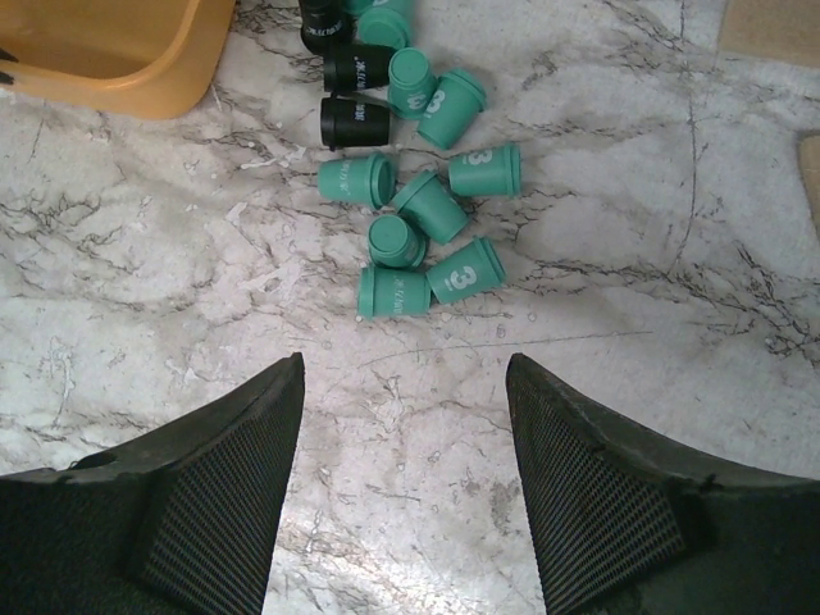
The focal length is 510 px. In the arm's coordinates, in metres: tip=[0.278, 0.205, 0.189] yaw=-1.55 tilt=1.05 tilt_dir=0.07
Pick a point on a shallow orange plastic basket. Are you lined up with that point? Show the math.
Shallow orange plastic basket: at (86, 63)
Going straight down, the gripper lands at: (427, 386)
Error right in the image ≈ -0.248 m
Error up in the image ≈ 0.234 m
Image right, in the arm's axes = (cos(yaw), sin(yaw)) = (cos(-1.55), sin(-1.55)) = (0.021, -1.000)
Image up, in the arm's axes = (-sin(yaw), cos(yaw)) = (1.000, 0.021)
Move = error right * image right + error up * image up = -0.248 * (0.021, -1.000) + 0.234 * (1.000, 0.021) = (0.229, 0.253) m
Goal = tip + move = (0.278, 0.205) + (0.229, 0.253) = (0.507, 0.458) m
Distance to move = sqrt(0.229^2 + 0.253^2) = 0.341 m
Lined up (within 0.02 m)? 0.341 >= 0.02, so no
